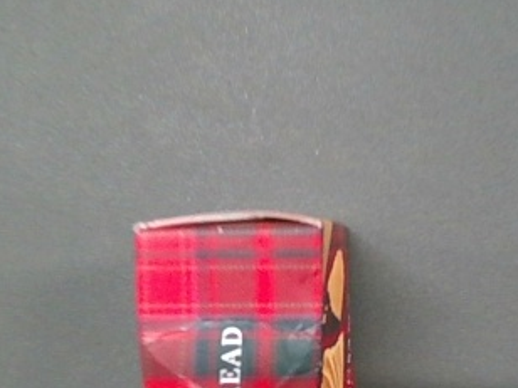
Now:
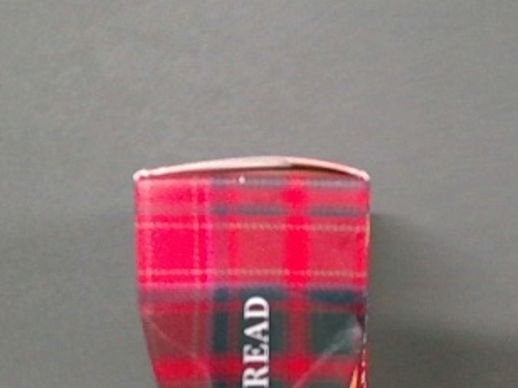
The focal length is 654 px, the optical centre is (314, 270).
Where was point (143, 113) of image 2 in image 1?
[194, 179]
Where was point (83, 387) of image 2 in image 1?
out of view
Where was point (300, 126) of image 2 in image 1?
[355, 187]
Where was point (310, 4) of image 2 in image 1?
[362, 64]
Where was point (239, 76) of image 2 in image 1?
[291, 139]
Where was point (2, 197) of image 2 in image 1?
[51, 269]
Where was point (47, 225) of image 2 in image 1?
[97, 297]
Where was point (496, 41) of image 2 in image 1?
out of view
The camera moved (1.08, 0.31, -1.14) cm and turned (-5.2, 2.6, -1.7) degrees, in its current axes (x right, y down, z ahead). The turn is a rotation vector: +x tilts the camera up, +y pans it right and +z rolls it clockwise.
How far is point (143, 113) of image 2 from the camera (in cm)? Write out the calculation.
In image 1: (194, 179)
Lens distortion: small
Without the rotation = (194, 179) rotated by (5.2, -2.6, 1.7) degrees = (164, 112)
Shift in x = 164 - 143 = 21 px
Pixels from centre = 164 - 314 = -150 px
Depth = (focal length * move right - pixels from centre * move ahead) / shift = (654 * 1.08 - (-150) * (-1.14)) / 21 = (706.32 - 171) / 21 = 535.32 / 21 = 25.5 cm
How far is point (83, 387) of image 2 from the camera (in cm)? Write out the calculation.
In image 1: out of view, so can't triangulate
Depth by eye: about 25.8 cm
